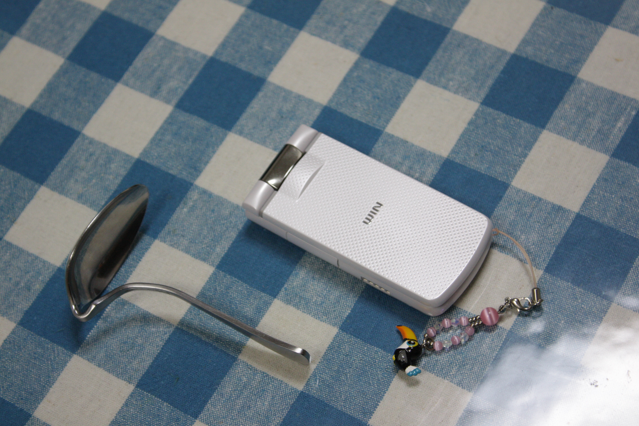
1. The toucan glass bead charm at 462,324: less than 210 mm from camera? Return a boolean.
False
2. Estimate the camera's range to the white flip phone. I need it in mm.
298
3. Guess how far the silver spoon is from the lens. I need it in mm.
316
4. Please give distance of the toucan glass bead charm at 462,324 from the white flip phone at 370,221. I need it in mm.
56
5. How far back from the lens is pixel 360,245 (mm)?
295
